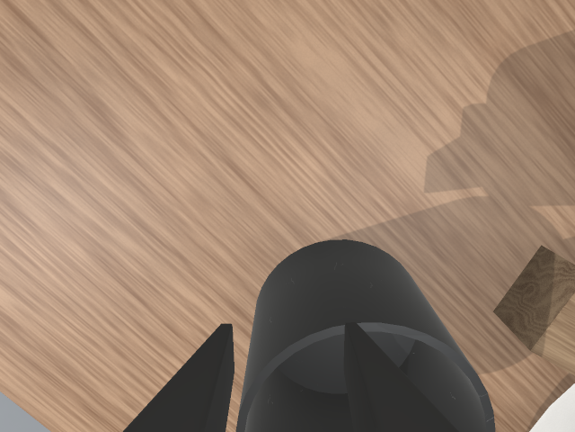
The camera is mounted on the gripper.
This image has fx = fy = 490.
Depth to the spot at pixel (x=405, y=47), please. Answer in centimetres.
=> About 22.1 cm
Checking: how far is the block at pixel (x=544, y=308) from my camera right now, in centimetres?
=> About 21.7 cm
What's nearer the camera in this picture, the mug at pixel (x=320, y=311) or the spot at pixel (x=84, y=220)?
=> The mug at pixel (x=320, y=311)
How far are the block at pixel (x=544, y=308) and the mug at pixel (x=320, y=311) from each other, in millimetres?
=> About 115 mm
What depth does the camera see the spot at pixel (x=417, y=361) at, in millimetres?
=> About 240 mm
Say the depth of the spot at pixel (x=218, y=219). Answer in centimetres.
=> About 24.0 cm
